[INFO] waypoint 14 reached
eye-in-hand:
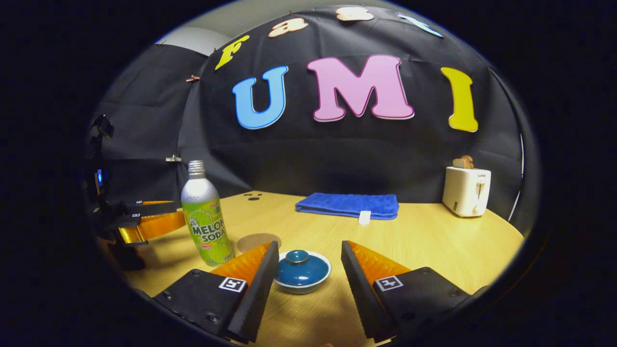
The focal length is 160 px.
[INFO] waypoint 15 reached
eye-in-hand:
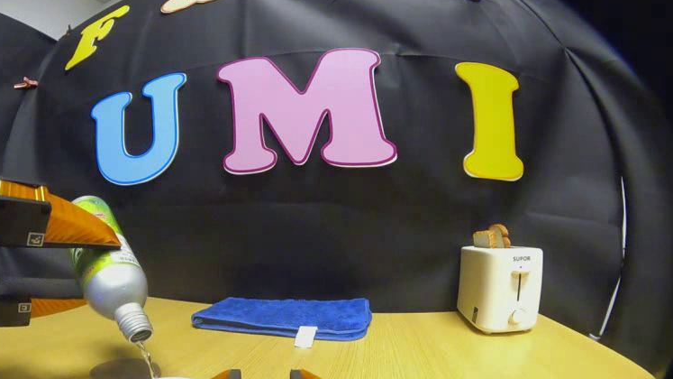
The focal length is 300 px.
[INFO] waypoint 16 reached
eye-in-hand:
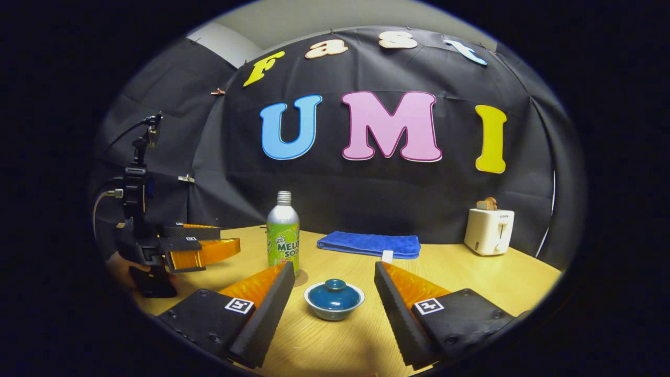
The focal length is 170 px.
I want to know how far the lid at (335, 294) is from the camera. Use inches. 6.8
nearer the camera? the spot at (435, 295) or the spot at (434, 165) spot at (435, 295)
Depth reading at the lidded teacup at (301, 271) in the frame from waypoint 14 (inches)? 5.4
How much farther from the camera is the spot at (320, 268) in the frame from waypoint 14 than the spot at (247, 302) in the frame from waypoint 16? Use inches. 3.2
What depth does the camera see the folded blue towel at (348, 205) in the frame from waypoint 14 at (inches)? 19.9
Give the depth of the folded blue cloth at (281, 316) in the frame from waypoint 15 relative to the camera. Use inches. 19.7
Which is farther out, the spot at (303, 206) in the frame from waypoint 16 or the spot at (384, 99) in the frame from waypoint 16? spot at (303, 206) in the frame from waypoint 16
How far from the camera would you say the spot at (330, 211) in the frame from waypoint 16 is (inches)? 27.6
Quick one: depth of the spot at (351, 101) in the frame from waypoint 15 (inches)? 23.4
